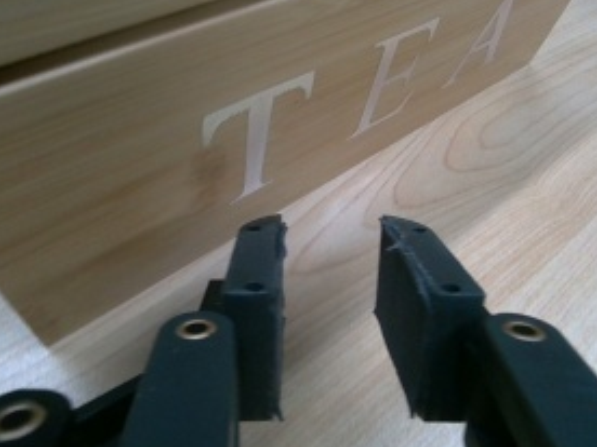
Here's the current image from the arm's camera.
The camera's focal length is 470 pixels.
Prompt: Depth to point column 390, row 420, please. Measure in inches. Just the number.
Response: 4.6

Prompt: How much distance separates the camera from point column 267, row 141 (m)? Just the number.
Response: 0.117

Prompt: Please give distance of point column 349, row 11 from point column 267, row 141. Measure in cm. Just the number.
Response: 3.5

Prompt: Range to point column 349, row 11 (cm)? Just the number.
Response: 10.4

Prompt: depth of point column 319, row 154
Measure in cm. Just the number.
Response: 14.1

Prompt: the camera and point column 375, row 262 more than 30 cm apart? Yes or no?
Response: no

